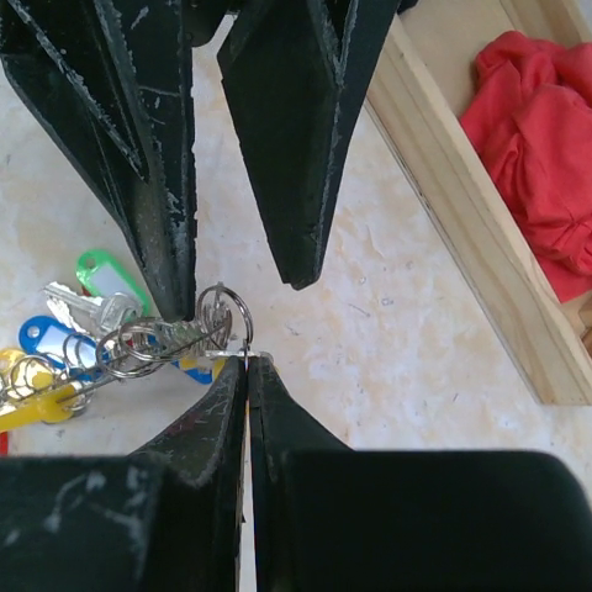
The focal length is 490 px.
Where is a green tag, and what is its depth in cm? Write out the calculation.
Pixel: (104, 276)
Edges: (103, 295), (126, 273)
Span in pixels = √((126 - 103)² + (295 - 273)²) = 32 px
Actual span ≈ 1.8 cm
Distance = focal length × actual span / span in pixels = 490 × 1.8 / 32 = 27.6 cm
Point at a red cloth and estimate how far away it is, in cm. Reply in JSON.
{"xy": [561, 122], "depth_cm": 34.3}
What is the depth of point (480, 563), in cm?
3.0
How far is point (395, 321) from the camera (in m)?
0.35
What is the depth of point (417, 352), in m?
0.35
